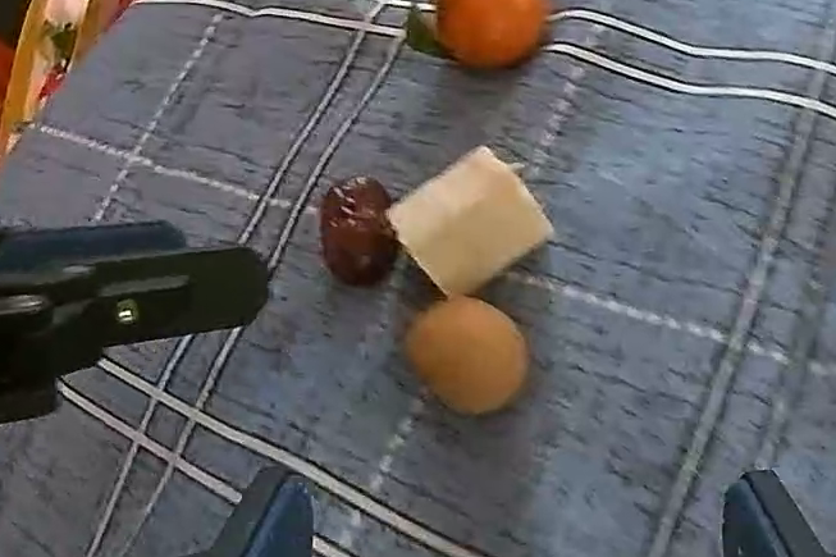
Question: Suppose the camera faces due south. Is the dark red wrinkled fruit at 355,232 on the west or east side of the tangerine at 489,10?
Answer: East.

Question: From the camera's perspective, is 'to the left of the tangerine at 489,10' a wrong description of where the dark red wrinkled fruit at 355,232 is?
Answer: No.

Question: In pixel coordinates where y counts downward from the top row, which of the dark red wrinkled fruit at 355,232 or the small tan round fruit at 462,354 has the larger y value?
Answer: The small tan round fruit.

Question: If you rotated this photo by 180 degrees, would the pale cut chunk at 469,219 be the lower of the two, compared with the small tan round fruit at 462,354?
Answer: Yes.

